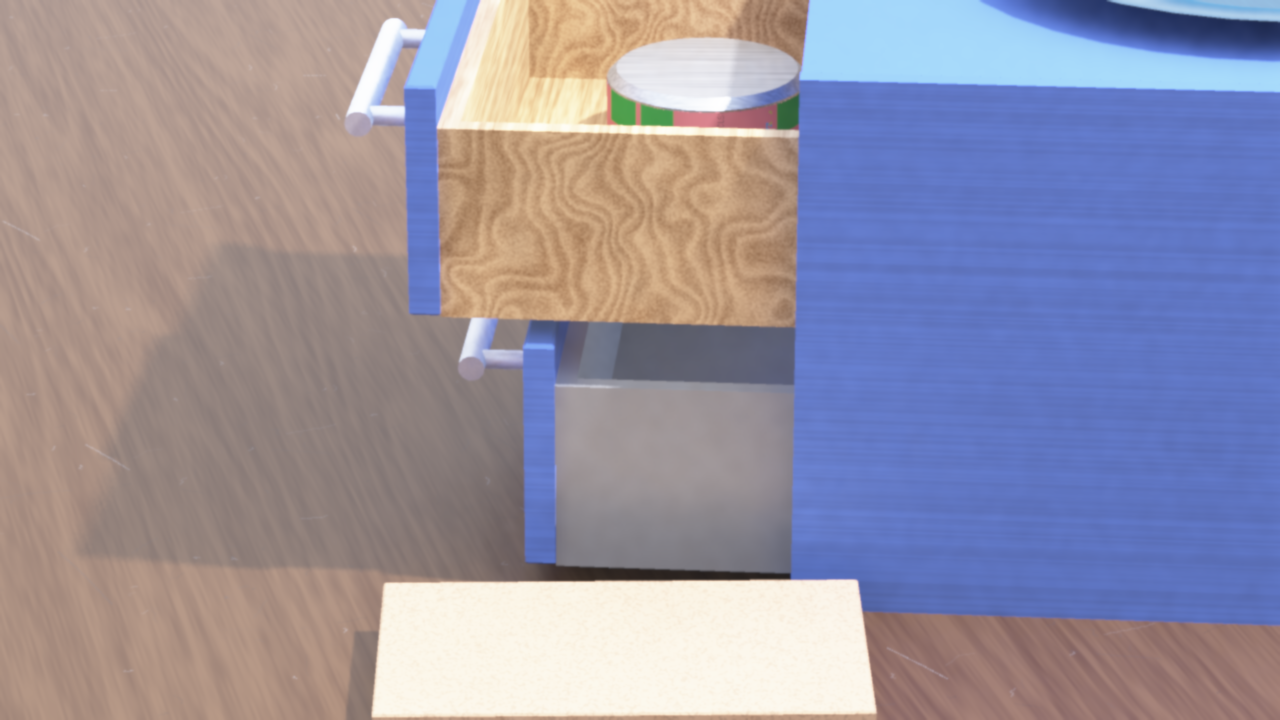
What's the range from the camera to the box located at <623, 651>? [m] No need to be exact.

1.5 metres.

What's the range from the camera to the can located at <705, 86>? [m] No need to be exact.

1.7 metres.

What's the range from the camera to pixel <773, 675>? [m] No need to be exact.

1.5 metres.

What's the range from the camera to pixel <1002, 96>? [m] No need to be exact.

1.5 metres.

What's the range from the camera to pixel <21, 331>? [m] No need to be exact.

1.9 metres.

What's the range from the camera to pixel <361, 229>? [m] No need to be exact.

2.0 metres.

